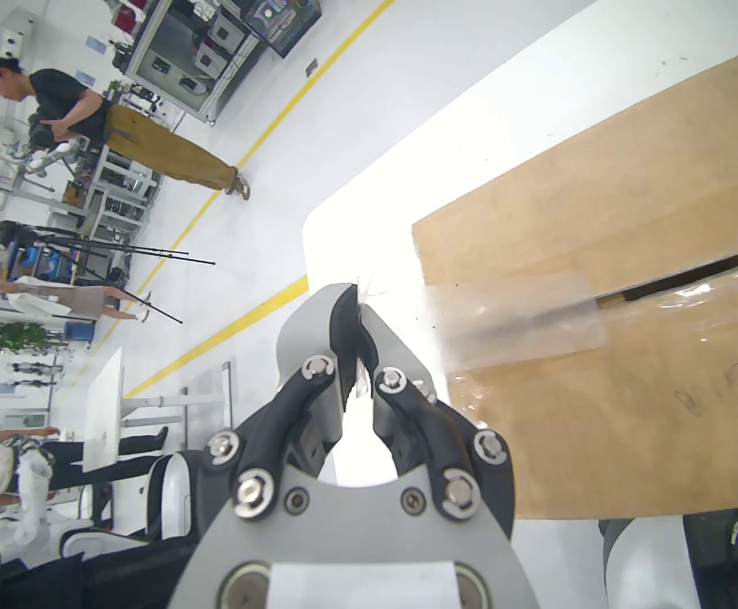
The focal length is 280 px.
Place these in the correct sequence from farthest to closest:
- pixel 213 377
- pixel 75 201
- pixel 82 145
pixel 75 201 > pixel 82 145 > pixel 213 377

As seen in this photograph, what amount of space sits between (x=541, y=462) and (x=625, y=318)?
0.106 meters

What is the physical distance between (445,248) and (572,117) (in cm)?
29.3

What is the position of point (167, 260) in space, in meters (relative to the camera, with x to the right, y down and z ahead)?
(-2.216, -0.540, 3.121)

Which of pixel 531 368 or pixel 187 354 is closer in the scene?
pixel 531 368

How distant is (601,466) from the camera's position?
6.15 inches

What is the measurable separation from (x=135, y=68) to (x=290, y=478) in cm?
385.4

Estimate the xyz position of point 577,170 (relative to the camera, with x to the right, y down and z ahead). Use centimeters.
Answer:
(15.4, -9.6, 18.5)

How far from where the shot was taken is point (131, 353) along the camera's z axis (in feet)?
11.167

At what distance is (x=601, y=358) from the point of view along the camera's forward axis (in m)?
0.165

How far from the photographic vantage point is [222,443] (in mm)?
72

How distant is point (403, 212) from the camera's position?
470 millimetres

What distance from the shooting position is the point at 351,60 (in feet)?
5.417

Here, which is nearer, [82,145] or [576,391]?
[576,391]

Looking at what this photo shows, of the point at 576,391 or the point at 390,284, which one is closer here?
the point at 576,391

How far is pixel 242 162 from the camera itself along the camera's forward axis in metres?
2.324

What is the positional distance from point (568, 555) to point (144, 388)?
3682mm

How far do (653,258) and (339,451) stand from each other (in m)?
0.476

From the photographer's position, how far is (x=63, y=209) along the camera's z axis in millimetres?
3638

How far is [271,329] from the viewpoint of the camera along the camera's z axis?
1.684m

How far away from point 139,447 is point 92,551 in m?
1.116

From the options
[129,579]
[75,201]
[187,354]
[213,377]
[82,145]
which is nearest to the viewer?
[129,579]

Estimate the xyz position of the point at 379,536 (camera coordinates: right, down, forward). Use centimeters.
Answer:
(0.4, 4.6, 5.3)
